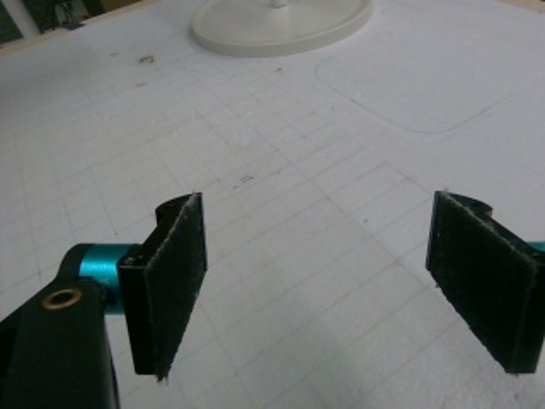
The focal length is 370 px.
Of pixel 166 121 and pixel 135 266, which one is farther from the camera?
pixel 166 121

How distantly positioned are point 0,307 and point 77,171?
0.111 metres

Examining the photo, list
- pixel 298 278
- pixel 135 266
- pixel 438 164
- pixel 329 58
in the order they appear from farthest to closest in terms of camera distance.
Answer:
pixel 329 58, pixel 438 164, pixel 298 278, pixel 135 266

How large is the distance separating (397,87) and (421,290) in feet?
0.598

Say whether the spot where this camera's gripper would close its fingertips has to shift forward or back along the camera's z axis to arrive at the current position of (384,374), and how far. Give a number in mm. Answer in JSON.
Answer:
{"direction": "forward", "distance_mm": 40}

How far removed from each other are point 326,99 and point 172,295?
0.250m

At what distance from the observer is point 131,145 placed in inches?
11.50

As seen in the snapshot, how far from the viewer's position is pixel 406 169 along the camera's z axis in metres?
0.231

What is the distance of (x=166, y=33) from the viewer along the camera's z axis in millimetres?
444

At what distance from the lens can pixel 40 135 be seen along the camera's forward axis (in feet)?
1.062

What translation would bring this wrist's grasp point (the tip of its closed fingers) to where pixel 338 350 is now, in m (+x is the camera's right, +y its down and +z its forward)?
(0.018, 0.058, 0.050)

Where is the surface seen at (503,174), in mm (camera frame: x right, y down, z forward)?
(137, -18, 216)

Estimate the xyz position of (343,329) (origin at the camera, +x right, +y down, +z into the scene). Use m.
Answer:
(0.032, 0.057, 0.168)

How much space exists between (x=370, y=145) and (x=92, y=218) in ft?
0.625

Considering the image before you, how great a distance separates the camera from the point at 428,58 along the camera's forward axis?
0.319 metres

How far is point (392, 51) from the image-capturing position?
0.335 m

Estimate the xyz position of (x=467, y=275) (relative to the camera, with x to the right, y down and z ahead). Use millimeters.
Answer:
(46, 17, 86)

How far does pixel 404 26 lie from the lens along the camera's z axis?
36.7 centimetres

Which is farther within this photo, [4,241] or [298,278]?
[4,241]

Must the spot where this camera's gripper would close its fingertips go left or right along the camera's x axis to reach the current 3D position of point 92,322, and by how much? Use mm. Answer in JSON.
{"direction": "left", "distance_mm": 40}

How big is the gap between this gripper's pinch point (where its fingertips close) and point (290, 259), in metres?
0.089

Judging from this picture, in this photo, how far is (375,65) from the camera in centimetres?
32.2

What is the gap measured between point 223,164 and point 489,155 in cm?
17.3

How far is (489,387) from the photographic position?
0.143 meters

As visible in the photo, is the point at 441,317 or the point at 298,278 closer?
the point at 441,317

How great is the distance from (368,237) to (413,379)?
0.074 meters

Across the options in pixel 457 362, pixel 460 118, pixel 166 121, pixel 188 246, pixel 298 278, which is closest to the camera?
pixel 188 246
